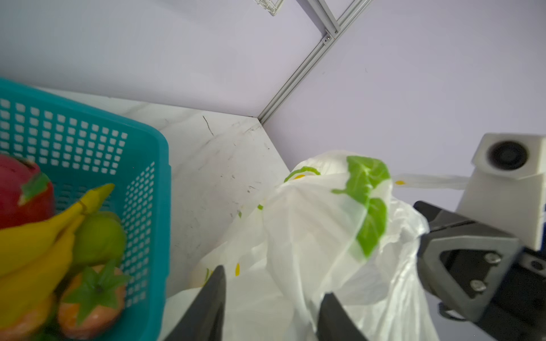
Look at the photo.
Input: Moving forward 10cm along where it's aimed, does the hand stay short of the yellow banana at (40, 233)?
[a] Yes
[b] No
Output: b
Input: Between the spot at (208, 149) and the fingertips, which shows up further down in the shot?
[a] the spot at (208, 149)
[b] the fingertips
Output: b
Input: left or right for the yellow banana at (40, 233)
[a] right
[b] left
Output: b
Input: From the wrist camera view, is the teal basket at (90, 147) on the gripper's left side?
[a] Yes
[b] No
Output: a
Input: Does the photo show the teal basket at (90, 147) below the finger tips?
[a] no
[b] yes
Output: a
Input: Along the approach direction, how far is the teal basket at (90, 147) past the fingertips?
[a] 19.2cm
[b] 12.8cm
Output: a
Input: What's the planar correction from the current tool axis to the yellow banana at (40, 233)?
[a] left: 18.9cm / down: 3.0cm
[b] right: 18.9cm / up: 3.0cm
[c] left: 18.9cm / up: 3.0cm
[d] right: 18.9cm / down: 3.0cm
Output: a
